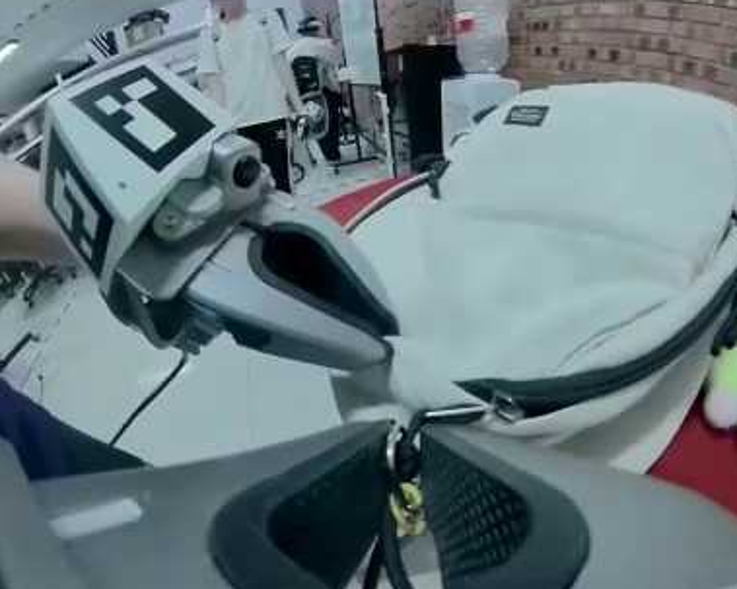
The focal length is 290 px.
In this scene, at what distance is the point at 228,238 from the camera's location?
14.4 cm

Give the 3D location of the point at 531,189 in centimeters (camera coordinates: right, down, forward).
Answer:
(13.9, -9.1, 21.8)

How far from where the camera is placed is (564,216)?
0.613 feet

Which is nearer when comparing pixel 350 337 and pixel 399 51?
pixel 350 337

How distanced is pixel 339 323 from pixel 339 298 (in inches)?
1.62

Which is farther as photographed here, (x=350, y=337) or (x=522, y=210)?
(x=522, y=210)

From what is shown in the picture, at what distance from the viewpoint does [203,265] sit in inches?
5.14

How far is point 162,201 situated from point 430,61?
1.87 meters

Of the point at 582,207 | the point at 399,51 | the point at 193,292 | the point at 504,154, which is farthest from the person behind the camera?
the point at 399,51

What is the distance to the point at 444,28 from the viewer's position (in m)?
1.46

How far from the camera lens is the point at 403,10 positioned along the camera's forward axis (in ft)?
5.97

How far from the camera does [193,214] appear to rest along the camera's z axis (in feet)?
0.41

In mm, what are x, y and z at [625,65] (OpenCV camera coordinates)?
(875, -810, 612)

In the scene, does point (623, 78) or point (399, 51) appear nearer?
point (623, 78)

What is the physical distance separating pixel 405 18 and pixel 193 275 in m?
2.88

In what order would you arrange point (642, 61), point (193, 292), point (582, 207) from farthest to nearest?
1. point (642, 61)
2. point (582, 207)
3. point (193, 292)

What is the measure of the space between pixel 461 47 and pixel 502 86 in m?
0.27

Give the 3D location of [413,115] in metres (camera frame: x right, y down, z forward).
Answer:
(0.249, -1.091, 1.586)

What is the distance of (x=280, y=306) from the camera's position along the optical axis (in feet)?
0.46

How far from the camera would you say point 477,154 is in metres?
0.28

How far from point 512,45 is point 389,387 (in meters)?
1.71

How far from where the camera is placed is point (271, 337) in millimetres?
138

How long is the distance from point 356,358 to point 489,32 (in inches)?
58.19
